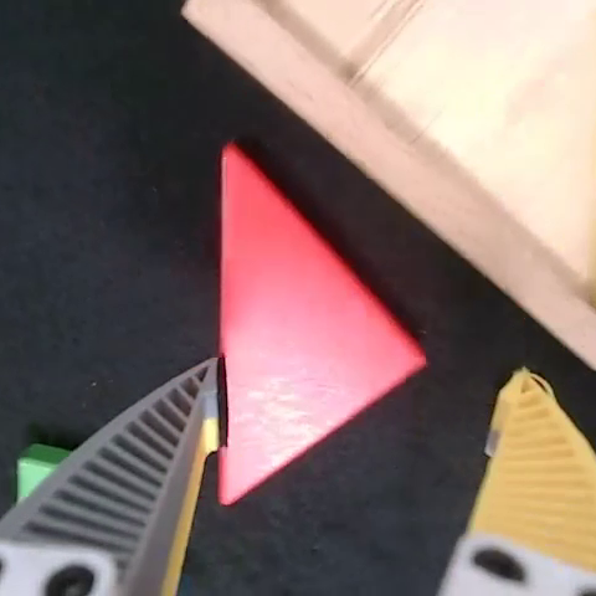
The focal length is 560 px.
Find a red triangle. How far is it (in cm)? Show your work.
Location: (292, 337)
Edges: (220, 324), (401, 326)
Apparent span = sqrt((401 - 220)^2 + (326 - 324)^2) = 181 px
Real span ≈ 4.3 cm
Distance from the camera = focal length * real span / apparent span = 560 * 4.3 / 181 = 13.3 cm
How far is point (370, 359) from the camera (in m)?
0.135
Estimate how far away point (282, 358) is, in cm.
13.7
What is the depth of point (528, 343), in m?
0.138
